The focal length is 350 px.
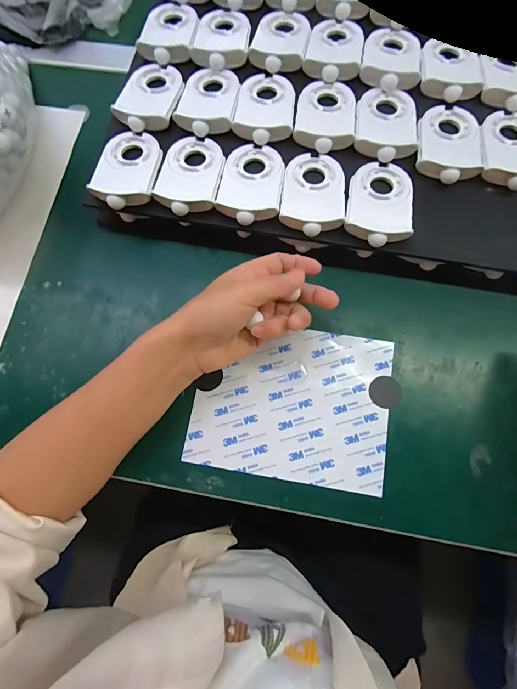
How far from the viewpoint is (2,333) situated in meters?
0.35

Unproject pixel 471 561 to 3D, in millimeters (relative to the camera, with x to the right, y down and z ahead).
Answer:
(634, 647, 1048)

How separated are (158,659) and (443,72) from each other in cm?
54.8

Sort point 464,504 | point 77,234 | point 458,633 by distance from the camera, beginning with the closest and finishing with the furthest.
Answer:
point 464,504
point 77,234
point 458,633

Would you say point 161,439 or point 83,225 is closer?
point 161,439

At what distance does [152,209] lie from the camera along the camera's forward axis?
0.34 m

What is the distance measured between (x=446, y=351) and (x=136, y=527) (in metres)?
0.48

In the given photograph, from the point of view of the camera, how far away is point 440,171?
1.078ft

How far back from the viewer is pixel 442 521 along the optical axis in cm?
29.1

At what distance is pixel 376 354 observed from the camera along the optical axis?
0.33 m

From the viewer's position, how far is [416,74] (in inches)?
14.00

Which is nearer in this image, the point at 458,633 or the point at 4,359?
the point at 4,359

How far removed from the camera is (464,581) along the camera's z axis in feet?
3.45

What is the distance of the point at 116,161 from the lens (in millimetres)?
345

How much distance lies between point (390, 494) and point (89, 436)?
0.25m

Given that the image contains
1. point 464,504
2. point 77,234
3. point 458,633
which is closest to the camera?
point 464,504

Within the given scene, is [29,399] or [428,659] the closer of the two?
[29,399]

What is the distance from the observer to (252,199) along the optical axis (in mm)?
325

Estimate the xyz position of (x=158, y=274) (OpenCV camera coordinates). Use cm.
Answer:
(-10.4, -7.3, 36.6)

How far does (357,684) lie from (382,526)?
104mm

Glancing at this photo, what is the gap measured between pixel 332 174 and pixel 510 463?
0.30m

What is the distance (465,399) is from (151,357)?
0.27 m

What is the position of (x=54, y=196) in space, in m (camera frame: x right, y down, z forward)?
(-0.226, -0.164, 0.388)
